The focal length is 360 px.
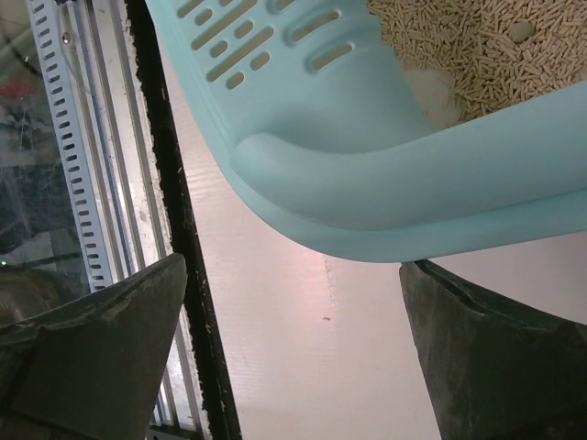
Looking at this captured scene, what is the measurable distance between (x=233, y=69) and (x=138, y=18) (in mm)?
213

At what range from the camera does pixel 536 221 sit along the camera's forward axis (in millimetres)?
107

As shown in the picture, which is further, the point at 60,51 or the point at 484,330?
the point at 60,51

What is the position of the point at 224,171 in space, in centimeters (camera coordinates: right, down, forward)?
(-3.1, -2.1, 15.6)

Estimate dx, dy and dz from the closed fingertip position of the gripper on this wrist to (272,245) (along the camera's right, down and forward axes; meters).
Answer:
(-0.016, 0.002, 0.116)

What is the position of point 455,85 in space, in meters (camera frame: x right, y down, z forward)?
(0.086, -0.073, 0.192)

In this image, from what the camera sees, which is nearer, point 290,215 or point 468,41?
point 290,215

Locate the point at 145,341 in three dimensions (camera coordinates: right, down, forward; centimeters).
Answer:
(-4.6, 3.7, 10.8)

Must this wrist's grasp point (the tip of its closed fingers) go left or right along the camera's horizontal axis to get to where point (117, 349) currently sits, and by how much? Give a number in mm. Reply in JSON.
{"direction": "left", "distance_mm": 44}

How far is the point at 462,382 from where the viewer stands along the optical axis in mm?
95

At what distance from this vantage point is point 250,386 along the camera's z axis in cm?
29.9

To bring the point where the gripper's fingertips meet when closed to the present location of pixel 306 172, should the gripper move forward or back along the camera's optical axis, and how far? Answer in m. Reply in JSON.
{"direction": "back", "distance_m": 0.026}

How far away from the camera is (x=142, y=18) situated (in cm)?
28.7

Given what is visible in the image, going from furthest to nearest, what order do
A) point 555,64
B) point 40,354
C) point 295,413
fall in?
1. point 295,413
2. point 555,64
3. point 40,354

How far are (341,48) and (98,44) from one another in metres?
0.281

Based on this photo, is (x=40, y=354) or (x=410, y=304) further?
(x=410, y=304)

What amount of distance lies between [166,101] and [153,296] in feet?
0.739

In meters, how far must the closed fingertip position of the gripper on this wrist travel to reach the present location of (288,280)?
0.119

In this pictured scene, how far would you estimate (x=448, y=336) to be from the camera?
104 millimetres

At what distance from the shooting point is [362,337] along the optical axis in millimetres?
246

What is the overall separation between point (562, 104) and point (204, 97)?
0.118 metres

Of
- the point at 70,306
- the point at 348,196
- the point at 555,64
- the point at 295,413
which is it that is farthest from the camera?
the point at 295,413

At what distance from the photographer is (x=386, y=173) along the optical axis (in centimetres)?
10.9

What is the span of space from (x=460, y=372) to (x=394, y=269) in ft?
0.440

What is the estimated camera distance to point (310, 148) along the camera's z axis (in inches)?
4.81

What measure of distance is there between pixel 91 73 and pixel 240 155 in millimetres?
267

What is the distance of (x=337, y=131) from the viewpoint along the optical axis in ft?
0.395
